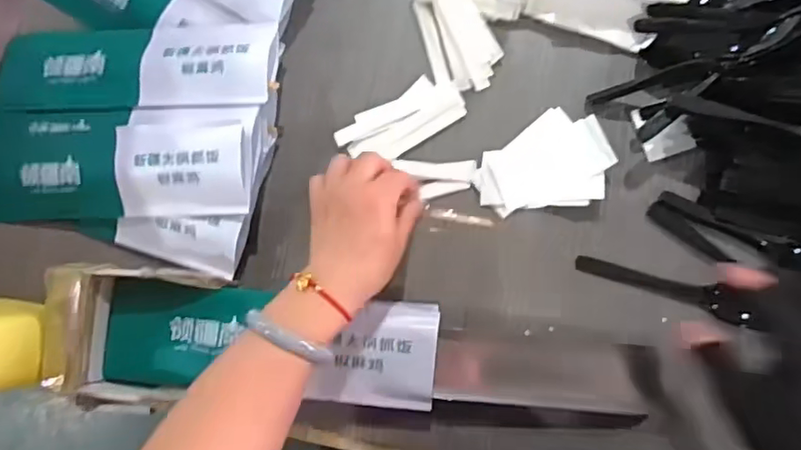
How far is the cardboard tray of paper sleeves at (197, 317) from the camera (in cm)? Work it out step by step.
Edges: (44, 331), (437, 349)
Real size ≈ 32.2 cm
Size in the image = √((437 - 44)² + (349 - 331)²) = 393 px
Focal length ≈ 570 px
Distance = focal length × real size / size in the image = 570 × 32.2 / 393 = 46.7 cm
